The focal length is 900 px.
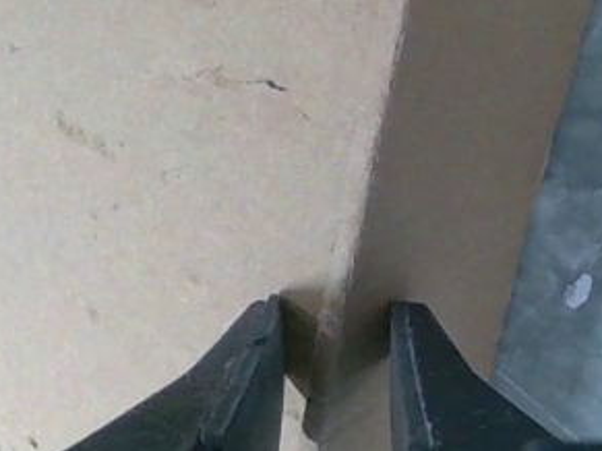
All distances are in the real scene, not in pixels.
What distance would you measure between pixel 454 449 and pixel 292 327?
0.065 metres

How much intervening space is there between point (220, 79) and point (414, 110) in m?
0.036

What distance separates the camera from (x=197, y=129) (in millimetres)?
153

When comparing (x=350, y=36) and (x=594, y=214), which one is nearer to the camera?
(x=350, y=36)

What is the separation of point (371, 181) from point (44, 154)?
0.273 ft

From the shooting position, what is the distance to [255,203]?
14.8 cm

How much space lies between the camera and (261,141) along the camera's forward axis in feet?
0.474

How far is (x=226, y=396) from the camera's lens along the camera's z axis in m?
0.100

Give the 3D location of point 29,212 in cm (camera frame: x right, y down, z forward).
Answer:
(-5.5, -0.3, 19.0)

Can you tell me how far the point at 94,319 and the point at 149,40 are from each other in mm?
59

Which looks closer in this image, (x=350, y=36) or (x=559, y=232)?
(x=350, y=36)

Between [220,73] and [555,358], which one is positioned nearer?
[220,73]

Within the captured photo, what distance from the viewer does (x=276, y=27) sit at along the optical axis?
137 millimetres

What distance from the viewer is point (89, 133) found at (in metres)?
0.172

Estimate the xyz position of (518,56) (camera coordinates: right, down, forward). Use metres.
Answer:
(0.036, -0.028, 0.146)

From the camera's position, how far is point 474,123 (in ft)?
0.468

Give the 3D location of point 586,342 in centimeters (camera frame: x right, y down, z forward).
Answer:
(5.8, 2.4, 17.7)

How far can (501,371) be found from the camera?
0.193 meters

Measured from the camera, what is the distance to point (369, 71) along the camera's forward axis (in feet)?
0.406

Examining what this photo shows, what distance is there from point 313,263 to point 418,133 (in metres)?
0.027
